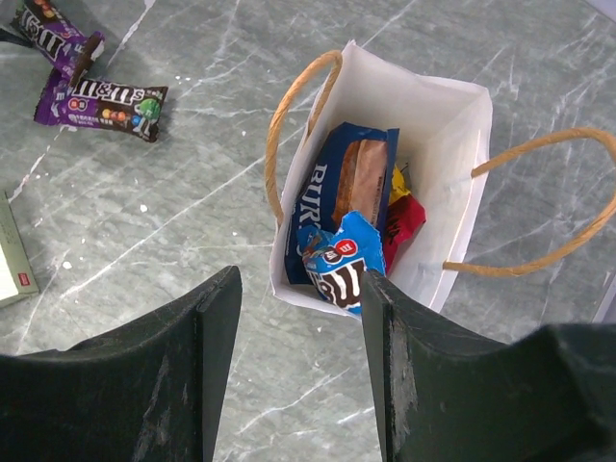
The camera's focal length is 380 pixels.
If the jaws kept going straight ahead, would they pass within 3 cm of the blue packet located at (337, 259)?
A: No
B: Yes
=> A
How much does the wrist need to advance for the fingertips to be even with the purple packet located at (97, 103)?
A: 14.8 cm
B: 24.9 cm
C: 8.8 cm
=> B
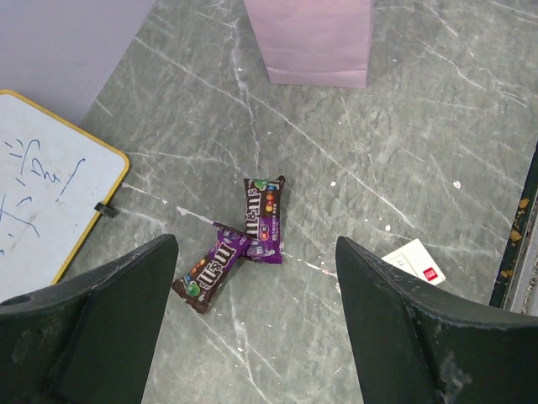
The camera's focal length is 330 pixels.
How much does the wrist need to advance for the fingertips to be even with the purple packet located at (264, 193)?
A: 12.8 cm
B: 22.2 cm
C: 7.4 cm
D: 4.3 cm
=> B
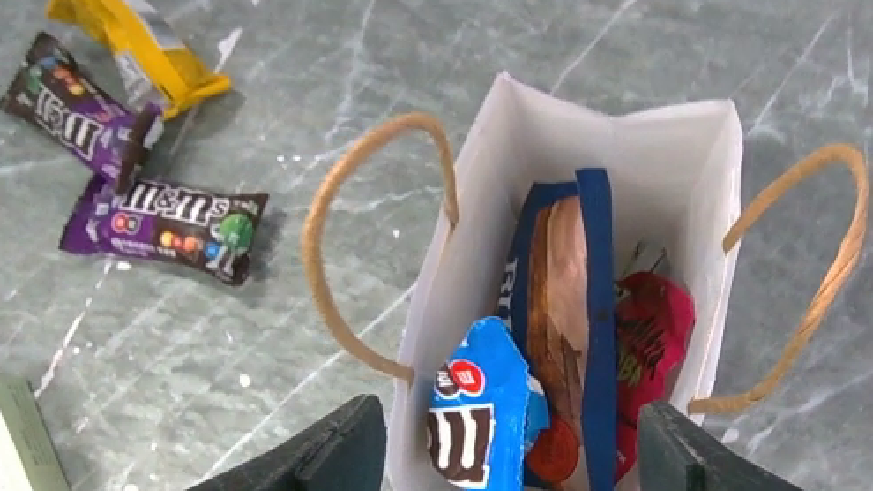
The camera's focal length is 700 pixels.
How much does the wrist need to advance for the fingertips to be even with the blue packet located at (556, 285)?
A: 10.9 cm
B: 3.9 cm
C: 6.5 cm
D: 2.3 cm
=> A
